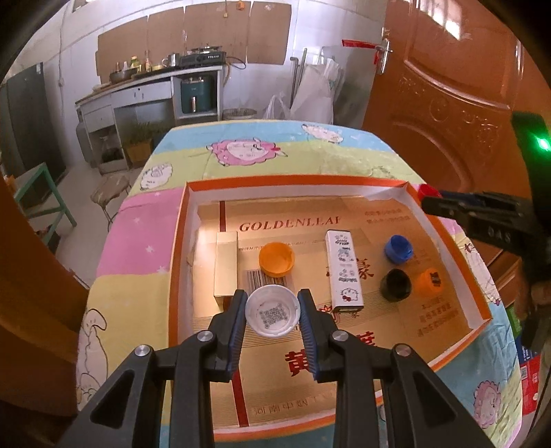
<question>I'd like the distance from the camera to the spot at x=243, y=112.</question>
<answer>Looks like 155.4 cm.</answer>
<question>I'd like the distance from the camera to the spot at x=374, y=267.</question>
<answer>Looks like 18.9 cm.</answer>
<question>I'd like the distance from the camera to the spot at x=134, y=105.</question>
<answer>Looks like 114.2 cm.</answer>
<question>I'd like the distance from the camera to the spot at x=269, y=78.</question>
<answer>Looks like 143.7 cm.</answer>
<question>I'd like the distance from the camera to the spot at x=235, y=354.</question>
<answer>Looks like 7.4 cm.</answer>
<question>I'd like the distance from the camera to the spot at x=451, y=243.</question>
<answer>Looks like 19.0 cm.</answer>
